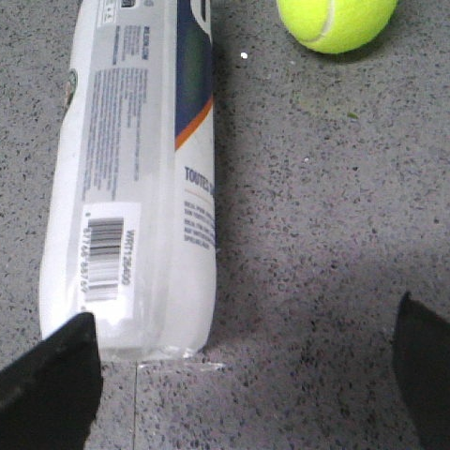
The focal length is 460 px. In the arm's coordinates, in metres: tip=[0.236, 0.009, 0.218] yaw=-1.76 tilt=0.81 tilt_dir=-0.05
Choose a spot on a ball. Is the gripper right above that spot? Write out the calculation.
Ball: pixel (327, 25)
Going straight down, the gripper lands at: (285, 383)
Gap right in the picture ≈ 0.035 m
Gap up in the picture ≈ 0.172 m
Picture right, in the arm's axes = (cos(yaw), sin(yaw)) = (cos(-1.76), sin(-1.76)) = (-0.188, -0.982)
Picture up, in the arm's axes = (-sin(yaw), cos(yaw)) = (0.982, -0.188)
Move = gap right × picture right + gap up × picture up = 0.035 × (-0.188, -0.982) + 0.172 × (0.982, -0.188) = (0.162, -0.067) m
Target = tip + move = (0.236, 0.009) + (0.162, -0.067) = (0.398, -0.058) m
Length of the move = √(0.162² + (-0.067)²) = 0.175 m
Lined up (within 0.02 m)? 0.175 ≥ 0.02, so no
